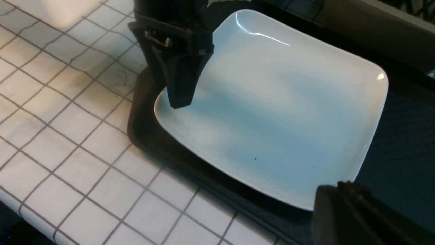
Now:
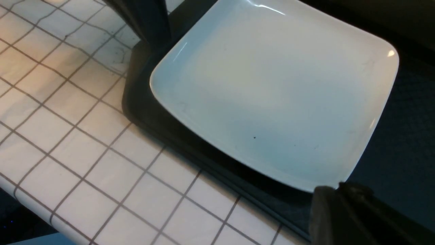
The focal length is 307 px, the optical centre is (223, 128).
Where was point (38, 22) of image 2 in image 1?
[45, 47]
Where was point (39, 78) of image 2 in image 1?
[45, 99]
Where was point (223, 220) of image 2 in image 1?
[221, 236]
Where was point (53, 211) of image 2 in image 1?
[57, 227]
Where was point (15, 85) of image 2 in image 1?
[22, 106]
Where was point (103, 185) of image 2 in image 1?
[105, 203]
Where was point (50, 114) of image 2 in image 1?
[55, 134]
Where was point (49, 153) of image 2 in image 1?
[54, 172]
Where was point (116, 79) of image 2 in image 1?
[119, 101]
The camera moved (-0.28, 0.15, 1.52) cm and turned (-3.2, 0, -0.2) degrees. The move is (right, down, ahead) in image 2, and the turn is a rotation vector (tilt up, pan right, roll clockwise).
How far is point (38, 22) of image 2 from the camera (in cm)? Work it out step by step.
In image 1: (45, 47)
Lens distortion: small
Corrected for the turn = (45, 47) rotated by (3.2, 0, 0.2) degrees = (42, 28)
Disparity in y = 28 - 22 = 6 px, too small to triangulate
Depth by eye ≈ 40.7 cm
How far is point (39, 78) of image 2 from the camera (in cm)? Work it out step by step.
In image 1: (45, 99)
Lens distortion: small
Corrected for the turn = (45, 99) rotated by (3.2, 0, 0.2) degrees = (44, 81)
Disparity in x = 44 - 39 = 5 px, too small to triangulate
Depth by eye ≈ 37.0 cm
